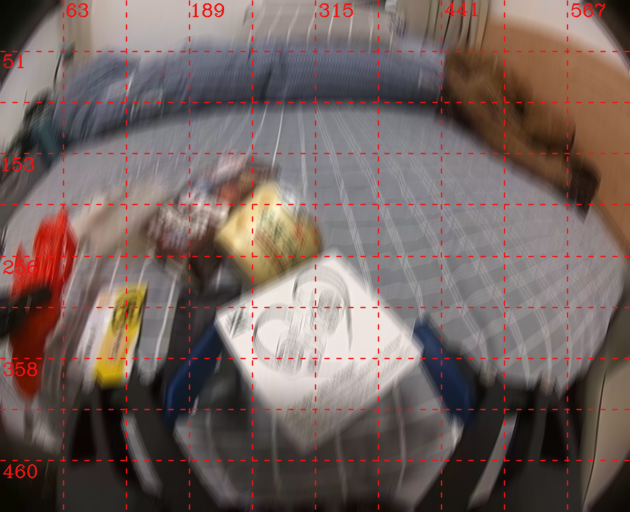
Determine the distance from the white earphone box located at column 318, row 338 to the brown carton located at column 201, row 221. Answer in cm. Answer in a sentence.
My estimate is 16.5 centimeters.
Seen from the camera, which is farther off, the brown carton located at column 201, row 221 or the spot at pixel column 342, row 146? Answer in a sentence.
It's the spot at pixel column 342, row 146.
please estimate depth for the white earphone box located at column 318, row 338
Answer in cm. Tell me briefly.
Roughly 9.8 centimeters.
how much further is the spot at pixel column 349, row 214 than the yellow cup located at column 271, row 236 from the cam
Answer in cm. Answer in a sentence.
The spot at pixel column 349, row 214 is 11.5 centimeters farther back.
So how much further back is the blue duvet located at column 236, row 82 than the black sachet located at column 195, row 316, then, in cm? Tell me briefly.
Around 36.3 centimeters deeper.
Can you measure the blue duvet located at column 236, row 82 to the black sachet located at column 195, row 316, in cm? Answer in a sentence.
My estimate is 68.0 centimeters.
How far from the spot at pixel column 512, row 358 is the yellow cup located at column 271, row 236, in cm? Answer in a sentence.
That's roughly 24.6 centimeters.
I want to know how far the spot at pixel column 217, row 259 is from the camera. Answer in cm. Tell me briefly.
Somewhere near 21.6 centimeters.
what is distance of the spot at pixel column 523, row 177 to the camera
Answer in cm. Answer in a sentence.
It's about 41.5 centimeters away.
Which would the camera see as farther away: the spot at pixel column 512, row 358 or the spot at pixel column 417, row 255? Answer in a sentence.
The spot at pixel column 417, row 255 is further.
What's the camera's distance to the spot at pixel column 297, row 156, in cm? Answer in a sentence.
I'd estimate 38.4 centimeters.
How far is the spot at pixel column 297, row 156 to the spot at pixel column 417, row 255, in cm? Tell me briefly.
approx 25.7 centimeters
